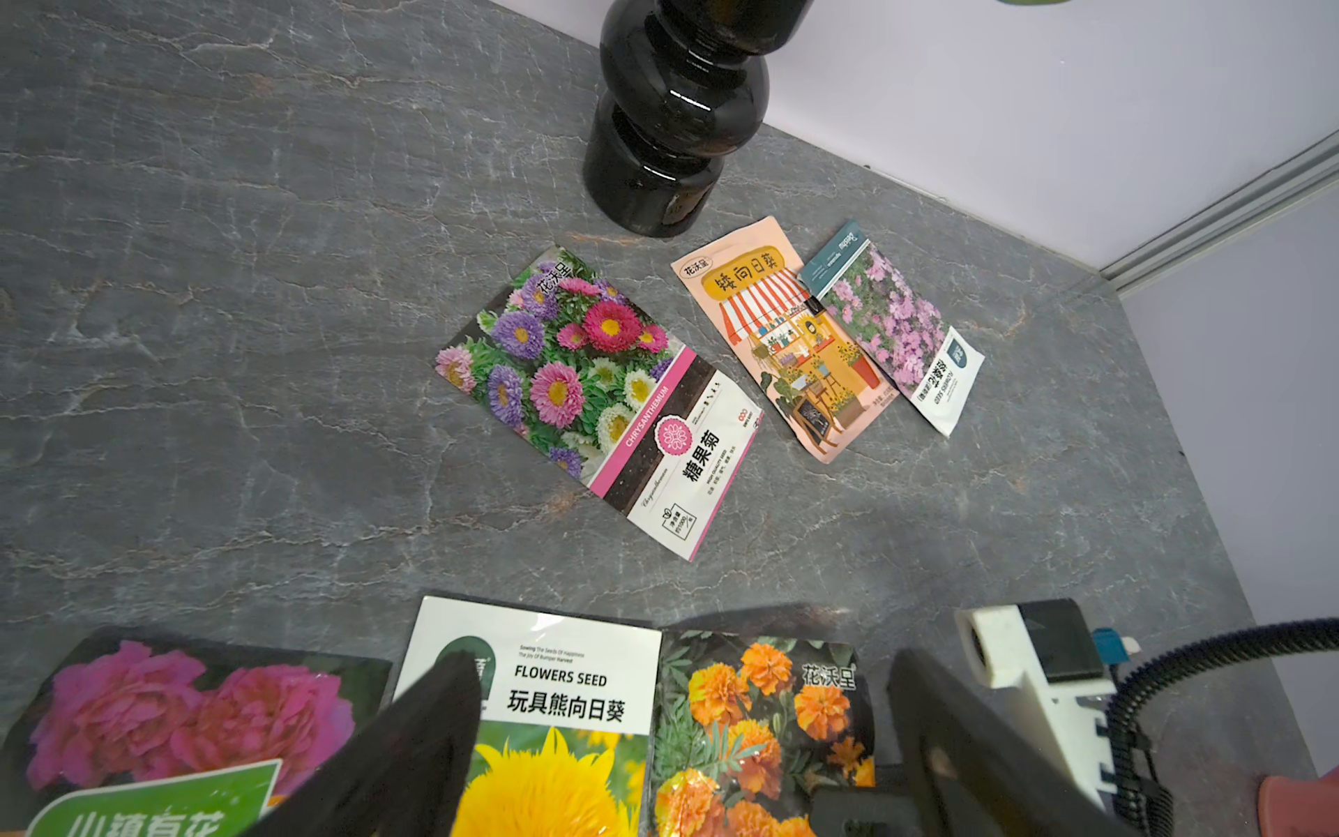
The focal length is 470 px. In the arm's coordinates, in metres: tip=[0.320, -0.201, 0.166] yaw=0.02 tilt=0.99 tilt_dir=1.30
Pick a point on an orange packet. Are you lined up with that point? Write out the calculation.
Orange packet: at (820, 381)
Where the gripper would land if lowered vertically: (547, 669)
Error right in the image ≈ 0.177 m
Error up in the image ≈ 0.175 m
Image right, in the arm's axes = (cos(yaw), sin(yaw)) = (cos(0.02), sin(0.02)) = (1.000, 0.020)
Image up, in the arm's axes = (-sin(yaw), cos(yaw)) = (-0.020, 1.000)
Move = error right × image right + error up × image up = 0.177 × (1.000, 0.020) + 0.175 × (-0.020, 1.000) = (0.173, 0.179) m
Target = tip + move = (0.320, -0.201) + (0.173, 0.179) = (0.493, -0.022) m
Distance to move = √(0.173² + 0.179²) = 0.249 m
Lined up (within 0.02 m)? 0.249 ≥ 0.02, so no
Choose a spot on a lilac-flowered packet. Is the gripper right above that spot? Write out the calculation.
Lilac-flowered packet: at (899, 329)
Where the gripper would land if lowered vertically: (547, 669)
Error right in the image ≈ 0.266 m
Error up in the image ≈ 0.239 m
Image right, in the arm's axes = (cos(yaw), sin(yaw)) = (cos(0.02), sin(0.02)) = (1.000, 0.020)
Image up, in the arm's axes = (-sin(yaw), cos(yaw)) = (-0.020, 1.000)
Move = error right × image right + error up × image up = 0.266 × (1.000, 0.020) + 0.239 × (-0.020, 1.000) = (0.261, 0.244) m
Target = tip + move = (0.320, -0.201) + (0.261, 0.244) = (0.581, 0.043) m
Distance to move = √(0.261² + 0.244²) = 0.357 m
Lined up (within 0.02 m)? 0.357 ≥ 0.02, so no
